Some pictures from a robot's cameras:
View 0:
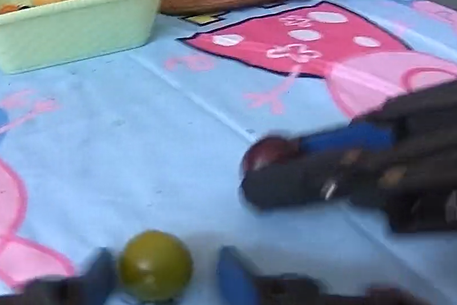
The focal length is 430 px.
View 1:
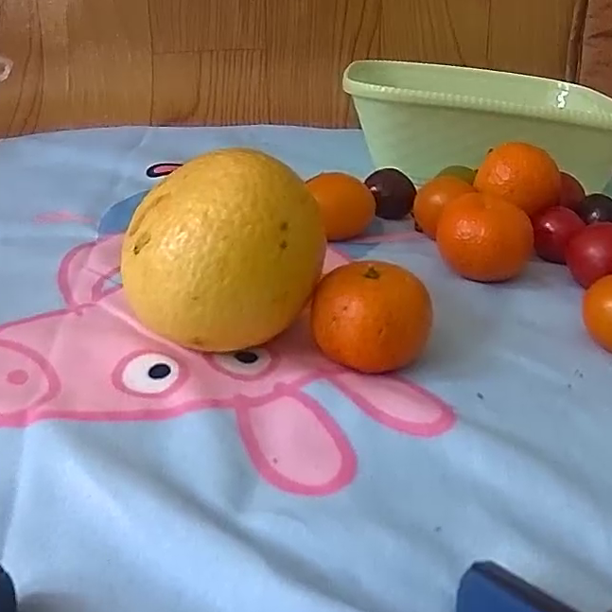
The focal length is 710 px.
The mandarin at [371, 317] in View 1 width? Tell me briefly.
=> Somewhere near 0.037 m.
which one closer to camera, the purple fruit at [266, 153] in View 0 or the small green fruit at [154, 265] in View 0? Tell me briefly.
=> The small green fruit, by the look of it.
